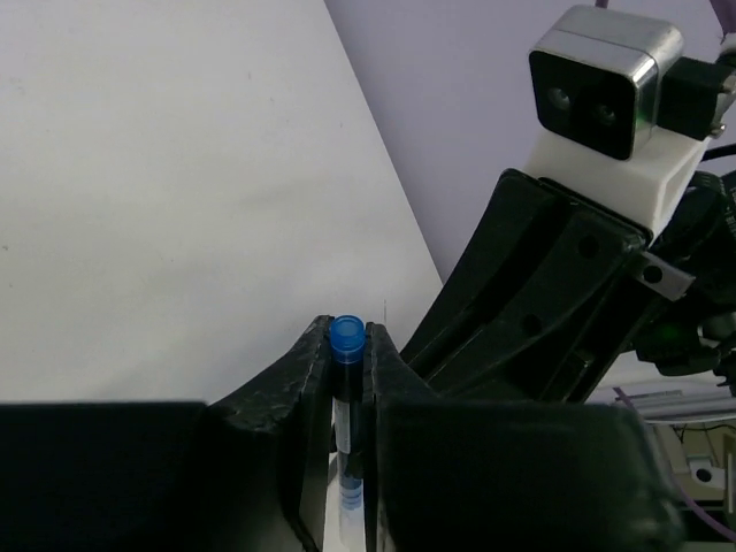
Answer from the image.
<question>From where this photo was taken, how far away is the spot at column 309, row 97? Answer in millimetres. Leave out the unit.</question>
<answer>609</answer>
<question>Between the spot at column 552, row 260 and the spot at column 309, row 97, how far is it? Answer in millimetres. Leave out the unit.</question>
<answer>527</answer>
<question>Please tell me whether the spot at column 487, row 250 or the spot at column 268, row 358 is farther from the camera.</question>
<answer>spot at column 268, row 358</answer>
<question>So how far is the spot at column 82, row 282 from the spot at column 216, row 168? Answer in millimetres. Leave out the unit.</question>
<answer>175</answer>
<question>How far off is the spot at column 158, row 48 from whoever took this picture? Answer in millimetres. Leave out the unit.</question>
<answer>404</answer>
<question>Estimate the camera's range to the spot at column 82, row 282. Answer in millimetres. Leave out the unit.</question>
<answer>292</answer>
